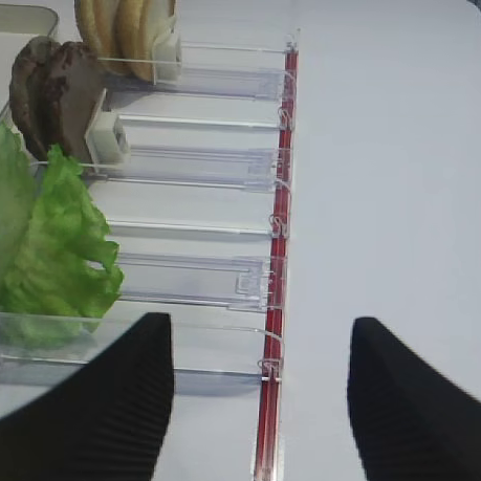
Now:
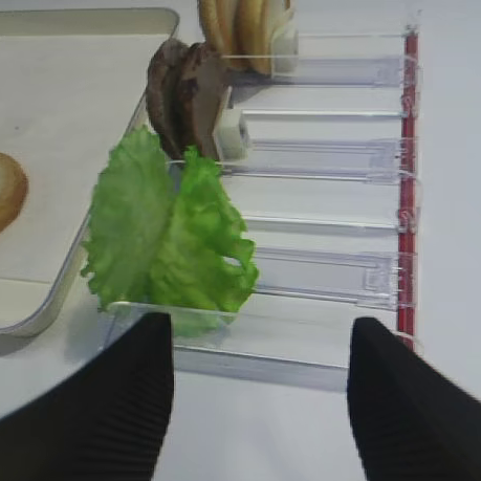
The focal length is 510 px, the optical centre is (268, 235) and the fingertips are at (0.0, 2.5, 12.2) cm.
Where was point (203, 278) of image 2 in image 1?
[64, 283]
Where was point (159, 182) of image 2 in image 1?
[19, 183]
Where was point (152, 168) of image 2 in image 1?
[10, 167]
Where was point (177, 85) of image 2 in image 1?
[44, 83]
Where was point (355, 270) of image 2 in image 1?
[228, 275]
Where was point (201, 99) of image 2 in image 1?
[71, 99]
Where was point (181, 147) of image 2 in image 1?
[47, 147]
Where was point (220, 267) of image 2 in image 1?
[82, 272]
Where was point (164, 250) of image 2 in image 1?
[21, 255]
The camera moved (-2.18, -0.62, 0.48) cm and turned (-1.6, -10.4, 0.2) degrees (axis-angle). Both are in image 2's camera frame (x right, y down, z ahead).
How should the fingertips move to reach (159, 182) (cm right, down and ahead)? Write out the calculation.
Match in image 1: (19, 183)
Lens distortion: small
Corrected for the turn = (19, 183) rotated by (1.6, 10.4, -0.2) degrees = (125, 173)
Disparity in x = 125 − 159 = -34 px
Pixels from centre = 125 − 268 = -143 px
Depth = (focal length × move right − pixels from centre × move ahead) ÷ disparity = (510 × (-2.18) − (-143) × 0.48) ÷ (-34) = (-1111.8 − (-68.64)) ÷ (-34) = -1043.16 ÷ (-34) = 30.7 cm
Right of the camera = (x − centre x) × depth ÷ focal length = (159 − 268) × 30.7 ÷ 510 = -6.6 cm
Down from the camera = (y − centre y) × depth ÷ focal length = (182 − 235) × 30.7 ÷ 510 = -3.2 cm
Offset = (right, down, depth) − fingertips = (-6.6, -3.2, 30.7) − (0.0, 2.5, 12.2) = (-6.6, -5.7, 18.5) cm
Would closing now pinch that exact spot? no
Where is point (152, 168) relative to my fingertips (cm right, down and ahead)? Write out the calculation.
Match in image 1: (10, 167)
Lens distortion: small
Corrected for the turn = (10, 167) rotated by (1.6, 10.4, -0.2) degrees = (117, 158)
Disparity in x = 117 − 152 = -35 px
Pixels from centre = 117 − 268 = -151 px
Depth = (focal length × move right − pixels from centre × move ahead) ÷ disparity = (510 × (-2.18) − (-151) × 0.48) ÷ (-35) = (-1111.8 − (-72.48)) ÷ (-35) = -1039.32 ÷ (-35) = 29.7 cm
Right of the camera = (x − centre x) × depth ÷ focal length = (152 − 268) × 29.7 ÷ 510 = -6.8 cm
Down from the camera = (y − centre y) × depth ÷ focal length = (168 − 235) × 29.7 ÷ 510 = -3.9 cm
Offset = (right, down, depth) − fingertips = (-6.8, -3.9, 29.7) − (0.0, 2.5, 12.2) = (-6.8, -6.4, 17.5) cm
Would closing now pinch that exact spot? no
